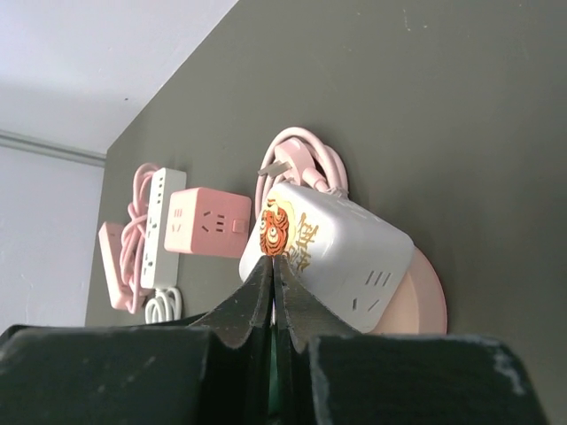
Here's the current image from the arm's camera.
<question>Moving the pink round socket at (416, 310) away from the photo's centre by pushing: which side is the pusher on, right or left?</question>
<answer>Left</answer>
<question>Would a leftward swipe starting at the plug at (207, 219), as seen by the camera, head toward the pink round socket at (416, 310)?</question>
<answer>No</answer>
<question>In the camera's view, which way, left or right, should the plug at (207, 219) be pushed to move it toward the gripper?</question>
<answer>Right</answer>
